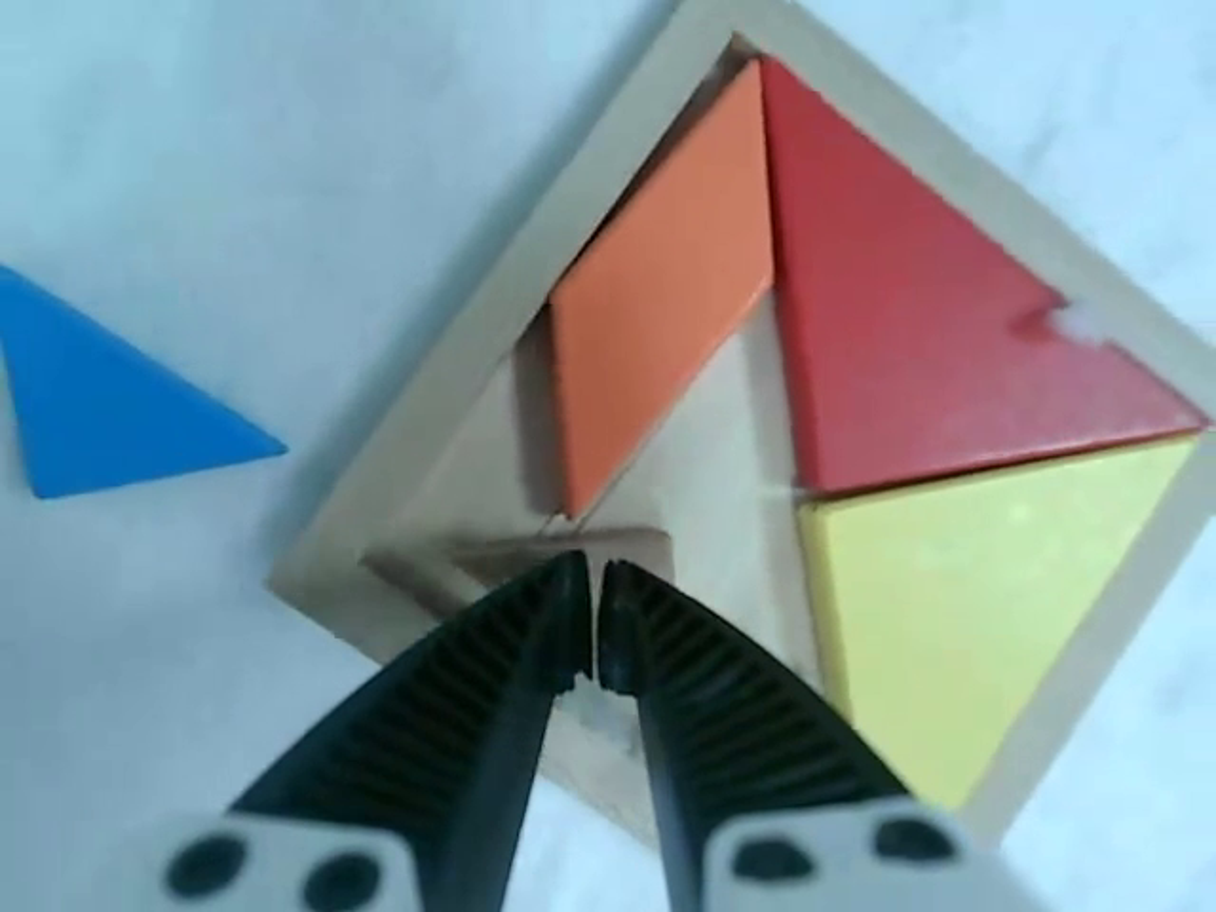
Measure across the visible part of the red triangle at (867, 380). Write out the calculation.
Actual size ≈ 4.6 cm
Opposite edges: (798, 464), (987, 238)
Size in pixels = √((987 - 798)² + (464 - 238)²) = 295 px
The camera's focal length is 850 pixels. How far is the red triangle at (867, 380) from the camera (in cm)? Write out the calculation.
Distance = focal length × actual size / size in pixels = 850 × 4.6 / 295 = 13.3 cm
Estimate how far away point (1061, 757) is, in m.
0.149
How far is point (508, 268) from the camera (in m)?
0.124
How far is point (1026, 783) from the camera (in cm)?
14.0
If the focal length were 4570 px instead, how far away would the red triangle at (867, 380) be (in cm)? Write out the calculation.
Distance = focal length × actual size / size in pixels = 4570 × 4.6 / 295 = 71.3 cm
